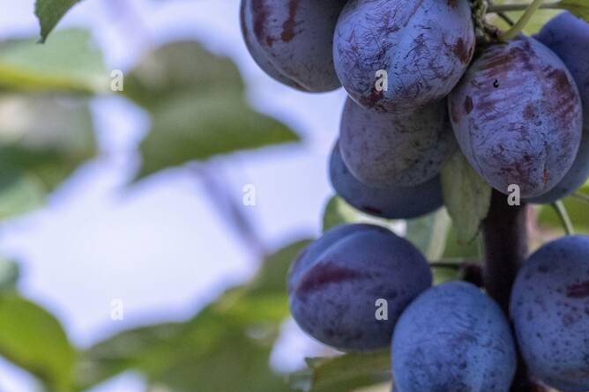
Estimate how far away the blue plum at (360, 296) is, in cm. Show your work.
Endpoints: (288, 284), (431, 284)
Physical size ≈ 3.6 cm
Size in pixels = 431 − 288 = 143 px
Focal length ≈ 3550 px
Depth = focal length × physical size ÷ size in pixels = 3550 × 3.6 ÷ 143 = 89.4 cm
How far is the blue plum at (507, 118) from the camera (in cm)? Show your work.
Endpoints: (521, 35), (521, 202)
Physical size ≈ 4.0 cm
Size in pixels = 202 − 35 = 167 px
Depth = focal length × physical size ÷ size in pixels = 3550 × 4.0 ÷ 167 = 85.0 cm
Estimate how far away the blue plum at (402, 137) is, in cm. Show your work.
Endpoints: (337, 142), (453, 142)
Physical size ≈ 2.8 cm
Size in pixels = 453 − 337 = 116 px
Depth = focal length × physical size ÷ size in pixels = 3550 × 2.8 ÷ 116 = 85.7 cm
